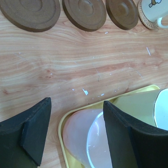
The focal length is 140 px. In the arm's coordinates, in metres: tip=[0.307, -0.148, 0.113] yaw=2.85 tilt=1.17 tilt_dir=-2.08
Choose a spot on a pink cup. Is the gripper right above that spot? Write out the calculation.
Pink cup: at (78, 136)
Going straight down, the gripper lands at: (50, 107)
Offset right in the image ≈ 0.022 m
Offset up in the image ≈ -0.041 m
Image right, in the arm's axes = (cos(yaw), sin(yaw)) = (cos(2.85), sin(2.85)) = (-0.958, 0.287)
Image up, in the arm's axes = (-sin(yaw), cos(yaw)) = (-0.287, -0.958)
Move = offset right × image right + offset up × image up = 0.022 × (-0.958, 0.287) + (-0.041) × (-0.287, -0.958) = (-0.009, 0.046) m
New position = tip + move = (0.307, -0.148) + (-0.009, 0.046) = (0.298, -0.102) m
Distance to move = √((-0.009)² + 0.046²) = 0.047 m
Lined up (within 0.02 m)? 0.047 ≥ 0.02, so no
